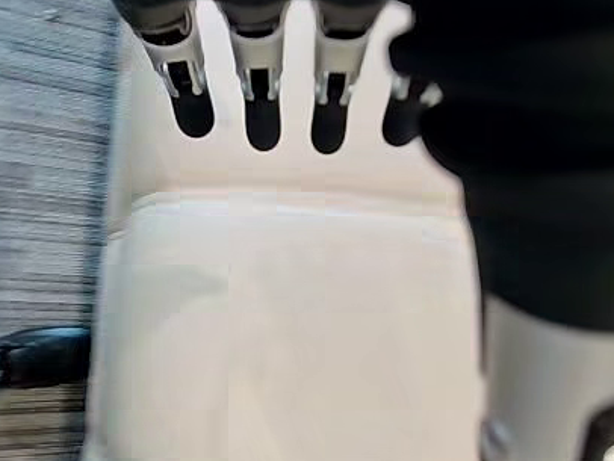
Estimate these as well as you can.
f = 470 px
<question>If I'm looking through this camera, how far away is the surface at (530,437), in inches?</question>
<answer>Close to 2.9 inches.</answer>
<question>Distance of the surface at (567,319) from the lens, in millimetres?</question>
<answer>It's about 64 millimetres away.</answer>
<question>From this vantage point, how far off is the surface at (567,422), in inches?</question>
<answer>2.7 inches, roughly.</answer>
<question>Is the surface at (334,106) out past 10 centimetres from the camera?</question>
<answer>yes</answer>
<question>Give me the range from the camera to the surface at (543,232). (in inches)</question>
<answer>The depth is 2.3 inches.</answer>
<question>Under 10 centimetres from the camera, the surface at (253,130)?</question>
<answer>no</answer>
